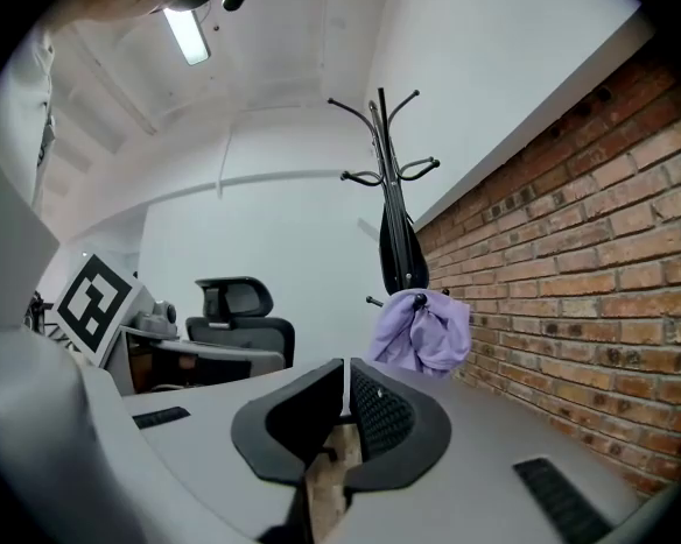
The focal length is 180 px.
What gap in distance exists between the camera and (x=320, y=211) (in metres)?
1.363

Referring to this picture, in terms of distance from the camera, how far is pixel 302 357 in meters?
1.205

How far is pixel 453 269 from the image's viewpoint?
0.776 meters

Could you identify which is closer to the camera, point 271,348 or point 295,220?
point 271,348

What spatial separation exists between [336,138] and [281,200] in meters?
0.814

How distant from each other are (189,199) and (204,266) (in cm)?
69.6

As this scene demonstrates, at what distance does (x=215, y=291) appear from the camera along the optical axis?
0.524 metres

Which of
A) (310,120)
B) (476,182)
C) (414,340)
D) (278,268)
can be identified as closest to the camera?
(414,340)

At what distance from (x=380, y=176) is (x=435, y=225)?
617mm

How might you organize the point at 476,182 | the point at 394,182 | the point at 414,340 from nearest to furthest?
the point at 414,340, the point at 394,182, the point at 476,182

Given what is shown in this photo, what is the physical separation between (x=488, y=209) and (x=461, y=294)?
1.285ft

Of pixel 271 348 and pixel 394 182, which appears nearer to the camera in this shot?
pixel 394 182

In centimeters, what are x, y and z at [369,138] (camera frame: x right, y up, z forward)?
(27.6, 130.3, 146.1)

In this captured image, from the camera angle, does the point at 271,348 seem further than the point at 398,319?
Yes

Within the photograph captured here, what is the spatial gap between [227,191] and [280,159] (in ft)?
1.787

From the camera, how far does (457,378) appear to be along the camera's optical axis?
70.3 centimetres

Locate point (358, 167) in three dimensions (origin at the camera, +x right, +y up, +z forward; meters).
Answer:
(0.159, 0.927, 1.418)

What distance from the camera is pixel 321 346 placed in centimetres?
123.2

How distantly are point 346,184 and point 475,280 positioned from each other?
3.966 ft

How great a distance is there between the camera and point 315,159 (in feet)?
4.558

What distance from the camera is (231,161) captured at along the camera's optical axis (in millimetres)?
1331

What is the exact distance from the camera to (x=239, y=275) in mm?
1249

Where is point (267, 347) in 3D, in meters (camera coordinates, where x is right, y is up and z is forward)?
(-0.263, -0.273, 0.579)
